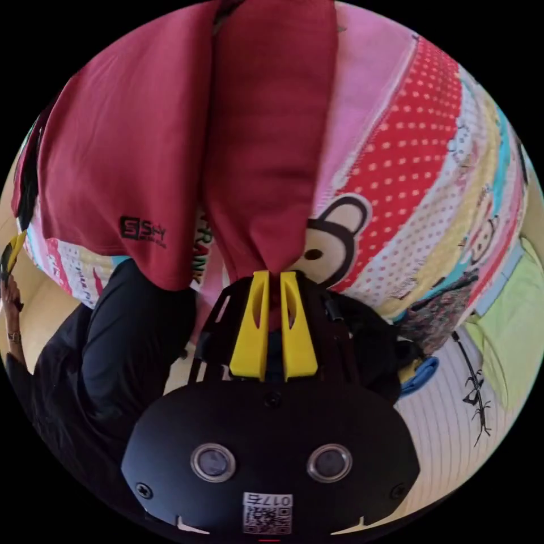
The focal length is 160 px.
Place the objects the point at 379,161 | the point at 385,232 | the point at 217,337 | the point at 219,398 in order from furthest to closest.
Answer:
the point at 385,232 > the point at 379,161 > the point at 217,337 > the point at 219,398

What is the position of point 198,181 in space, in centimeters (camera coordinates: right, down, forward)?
(-6.5, -8.8, 11.8)

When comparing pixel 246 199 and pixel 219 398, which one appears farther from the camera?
pixel 246 199

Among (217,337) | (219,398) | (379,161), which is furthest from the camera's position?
(379,161)

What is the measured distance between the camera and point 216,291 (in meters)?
0.22

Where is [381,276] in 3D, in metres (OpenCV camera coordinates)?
(0.172, -0.003, 0.210)

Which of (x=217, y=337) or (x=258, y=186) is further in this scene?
(x=258, y=186)

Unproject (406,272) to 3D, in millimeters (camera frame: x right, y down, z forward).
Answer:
(226, -9, 205)

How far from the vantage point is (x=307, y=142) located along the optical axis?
104 mm

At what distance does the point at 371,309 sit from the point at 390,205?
18.9cm

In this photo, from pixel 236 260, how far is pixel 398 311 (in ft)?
1.12

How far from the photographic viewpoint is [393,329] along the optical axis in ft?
0.83

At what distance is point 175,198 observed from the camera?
0.367 ft

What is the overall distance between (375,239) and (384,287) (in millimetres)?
101

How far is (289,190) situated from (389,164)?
0.11 metres

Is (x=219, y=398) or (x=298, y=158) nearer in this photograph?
(x=219, y=398)

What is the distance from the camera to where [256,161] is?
0.379 ft

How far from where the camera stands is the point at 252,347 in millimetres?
68

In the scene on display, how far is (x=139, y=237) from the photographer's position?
13.9 cm

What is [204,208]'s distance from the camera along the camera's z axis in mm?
142

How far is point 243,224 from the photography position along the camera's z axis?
15.3cm

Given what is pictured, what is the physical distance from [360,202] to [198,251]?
19.1cm

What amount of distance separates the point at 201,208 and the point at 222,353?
5.45 inches
